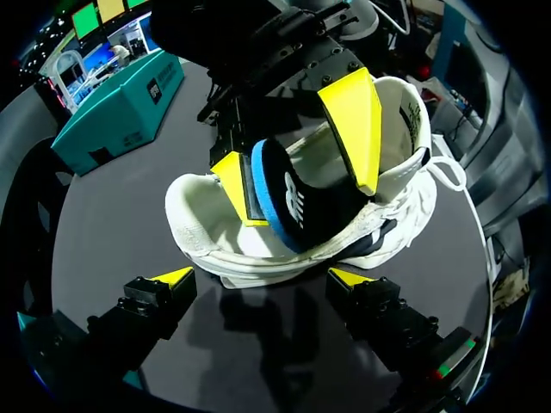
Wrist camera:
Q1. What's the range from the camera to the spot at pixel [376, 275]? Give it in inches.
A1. 6.7in

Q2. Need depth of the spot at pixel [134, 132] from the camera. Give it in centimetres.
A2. 26.2cm

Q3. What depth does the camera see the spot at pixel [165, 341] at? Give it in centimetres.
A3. 14.4cm

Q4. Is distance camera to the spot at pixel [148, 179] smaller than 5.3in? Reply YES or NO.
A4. NO

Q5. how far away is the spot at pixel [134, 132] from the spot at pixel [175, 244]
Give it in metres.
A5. 0.249m

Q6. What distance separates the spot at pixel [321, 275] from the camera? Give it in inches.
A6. 7.0in

